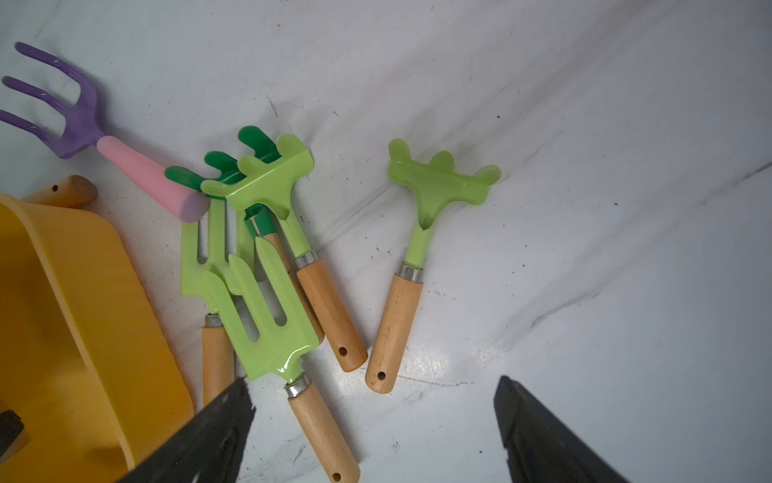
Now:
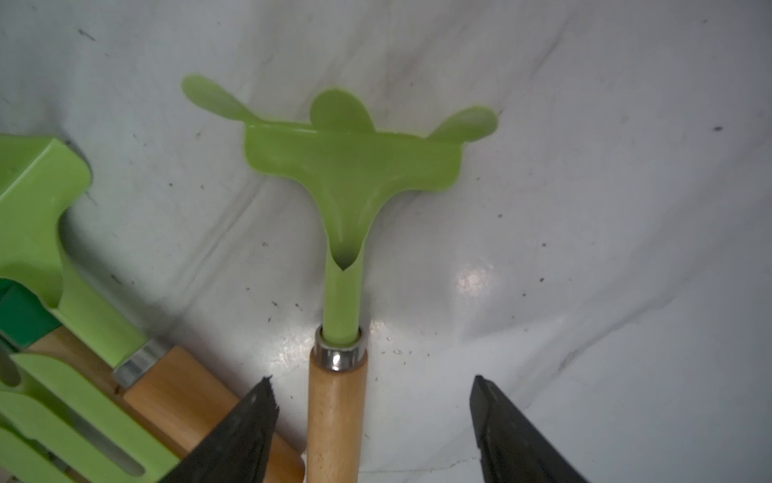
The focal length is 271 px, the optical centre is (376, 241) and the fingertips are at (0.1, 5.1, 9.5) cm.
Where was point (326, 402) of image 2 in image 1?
[400, 296]
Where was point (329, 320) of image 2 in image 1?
[409, 254]
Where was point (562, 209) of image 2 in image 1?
[537, 228]
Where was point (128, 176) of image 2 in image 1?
[329, 171]
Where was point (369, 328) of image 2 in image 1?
[424, 273]
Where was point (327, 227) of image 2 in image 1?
[418, 209]
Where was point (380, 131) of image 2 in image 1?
[453, 172]
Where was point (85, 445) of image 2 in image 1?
[260, 296]
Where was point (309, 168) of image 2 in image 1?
[416, 182]
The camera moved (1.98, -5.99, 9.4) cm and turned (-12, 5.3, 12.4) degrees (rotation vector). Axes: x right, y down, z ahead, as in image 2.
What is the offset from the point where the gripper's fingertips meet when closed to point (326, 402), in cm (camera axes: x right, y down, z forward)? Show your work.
Match in image 1: (400, 296)
Lens distortion: small
Corrected for the turn = (400, 296) rotated by (12, -5.3, -12.4) degrees = (380, 235)
Shift in y = 235 - 402 = -167 px
Pixels from centre = 235 - 241 = -6 px
Depth = (focal length · move down - pixels from centre · move ahead) / shift = (271 · (-5.99) - (-6) · 9.4) / (-167) = (-1623.29 - (-56.4)) / (-167) = -1566.89 / (-167) = 9.4 cm
Right of the camera ≈ -1.7 cm
Down from the camera ≈ 5.2 cm
From the fingertips = (right, down, depth) - fingertips = (-1.7, 5.2, 9.4) - (0.1, 5.1, 9.5) = (-1.8, 0.1, -0.1) cm
Between the fingers? yes
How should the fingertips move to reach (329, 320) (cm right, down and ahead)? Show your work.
Match in image 1: (409, 254)
Lens distortion: small
Corrected for the turn = (409, 254) rotated by (12, -5.3, -12.4) degrees = (380, 193)
Shift in y = 193 - 320 = -127 px
Pixels from centre = 193 - 241 = -48 px
Depth = (focal length · move down - pixels from centre · move ahead) / shift = (271 · (-5.99) - (-48) · 9.4) / (-127) = (-1623.29 - (-451.2)) / (-127) = -1172.09 / (-127) = 9.2 cm
Right of the camera ≈ -1.6 cm
Down from the camera ≈ 2.5 cm
From the fingertips = (right, down, depth) - fingertips = (-1.6, 2.5, 9.2) - (0.1, 5.1, 9.5) = (-1.7, -2.6, -0.3) cm
Between the fingers? no
